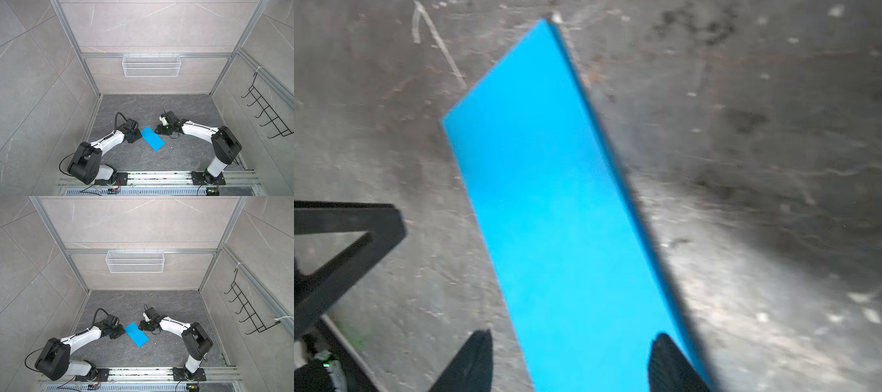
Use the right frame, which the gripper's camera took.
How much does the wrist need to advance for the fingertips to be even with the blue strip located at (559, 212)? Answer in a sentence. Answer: The forward offset of the blue strip located at (559, 212) from the gripper's fingertips along the approach axis is 76 mm.
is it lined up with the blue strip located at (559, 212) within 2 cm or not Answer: Yes.
